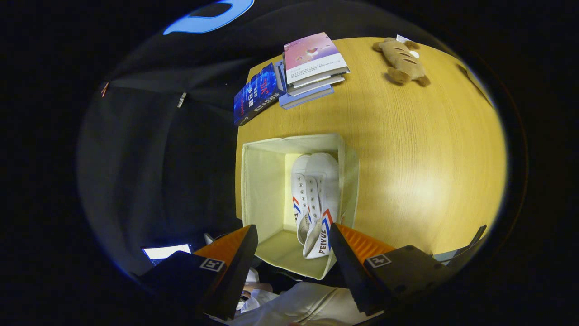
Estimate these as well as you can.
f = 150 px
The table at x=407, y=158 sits 19.2cm from the camera.
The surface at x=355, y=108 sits 24.5cm from the camera.
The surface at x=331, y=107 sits 27.6cm from the camera.
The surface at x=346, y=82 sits 24.8cm from the camera.
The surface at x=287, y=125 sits 34.3cm from the camera.
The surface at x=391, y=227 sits 20.2cm from the camera.
